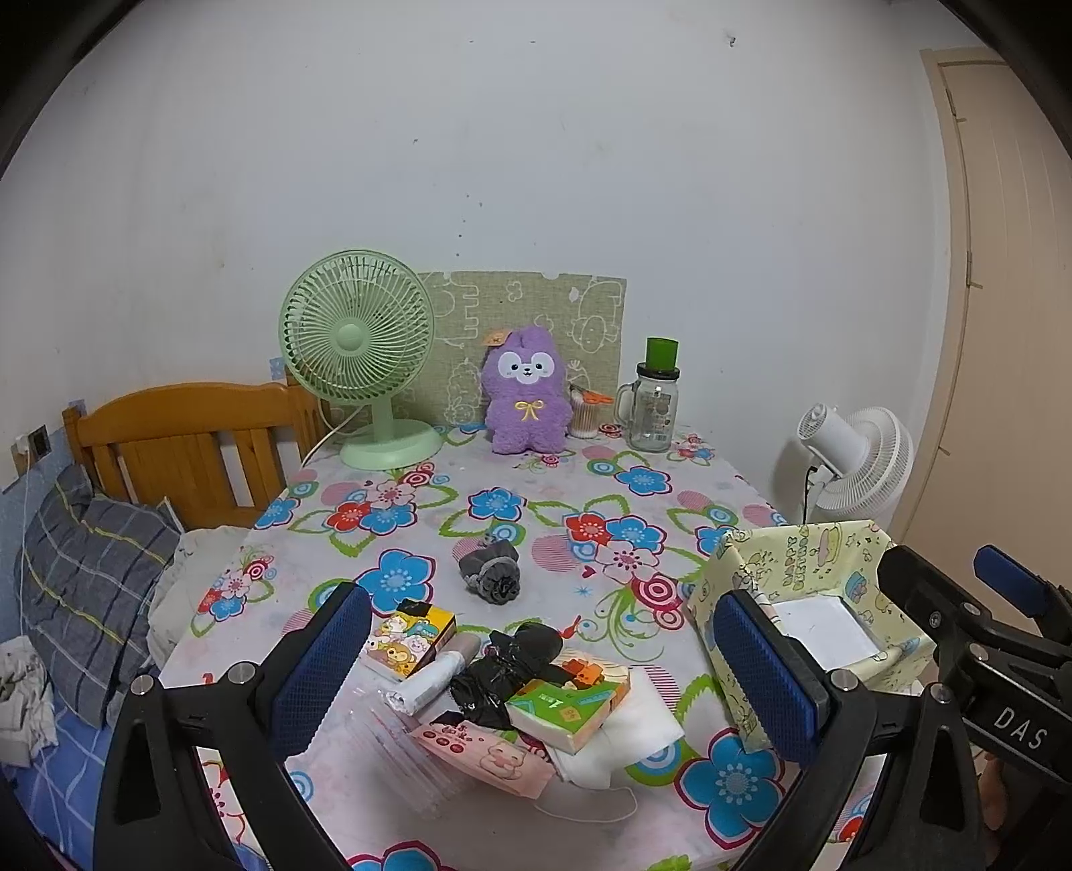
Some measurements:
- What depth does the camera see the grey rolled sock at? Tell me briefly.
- The grey rolled sock sits 14.0 in from the camera.
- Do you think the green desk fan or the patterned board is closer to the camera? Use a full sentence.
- When the green desk fan and the patterned board are compared by distance to the camera, the closer is the green desk fan.
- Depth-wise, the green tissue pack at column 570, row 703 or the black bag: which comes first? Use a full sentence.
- Looking at the green tissue pack at column 570, row 703 and the black bag, the camera sits closer to the green tissue pack.
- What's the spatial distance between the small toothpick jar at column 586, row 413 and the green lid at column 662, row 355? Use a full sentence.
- A straight line from the small toothpick jar to the green lid would be 6.6 in long.
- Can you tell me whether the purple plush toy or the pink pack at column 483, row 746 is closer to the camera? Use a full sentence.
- Weighing the purple plush toy against the pink pack at column 483, row 746 for camera distance, the nearer is the pink pack.
